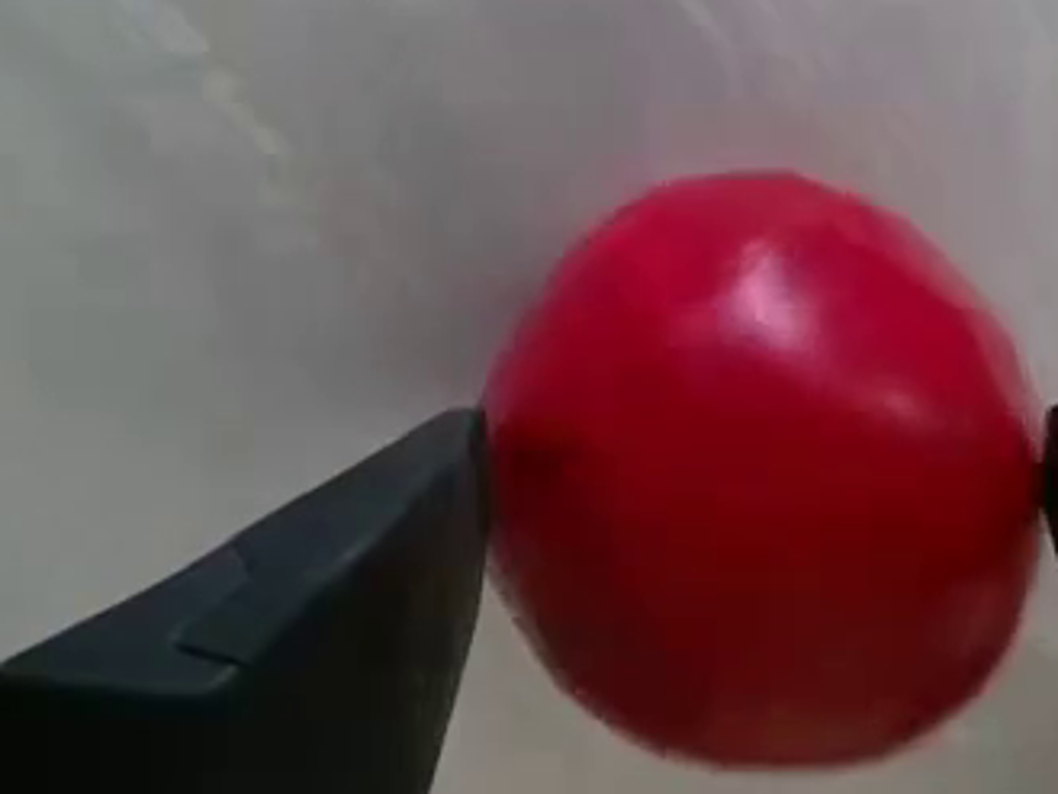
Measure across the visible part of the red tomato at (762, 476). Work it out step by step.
Physical span ≈ 6.4 cm
Edge pixels: (762, 175), (762, 763)
Span in the image = 763 - 175 = 588 px
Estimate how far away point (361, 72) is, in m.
0.144
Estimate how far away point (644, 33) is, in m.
0.148
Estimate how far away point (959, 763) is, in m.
0.179
